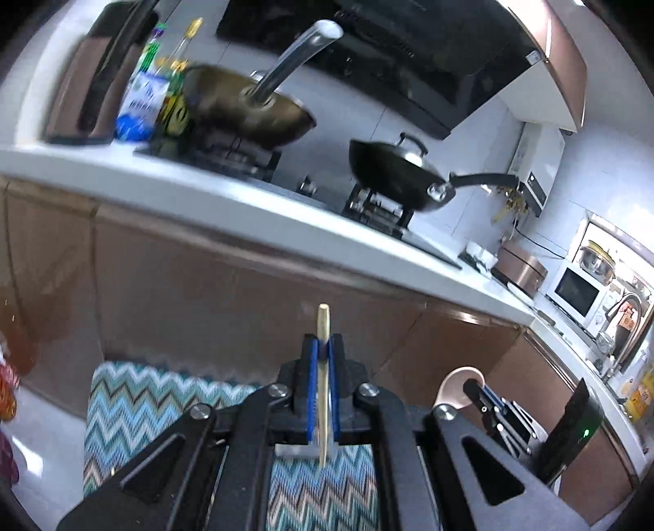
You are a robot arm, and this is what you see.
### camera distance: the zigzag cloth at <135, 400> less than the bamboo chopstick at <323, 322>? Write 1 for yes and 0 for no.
0

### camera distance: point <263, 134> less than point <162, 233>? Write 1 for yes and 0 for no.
0

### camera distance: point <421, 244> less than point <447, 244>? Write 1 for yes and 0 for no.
1

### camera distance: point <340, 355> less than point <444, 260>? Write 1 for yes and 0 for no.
1

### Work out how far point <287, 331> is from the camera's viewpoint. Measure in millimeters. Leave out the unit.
390

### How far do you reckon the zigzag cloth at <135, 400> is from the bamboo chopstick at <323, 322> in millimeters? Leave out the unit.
396

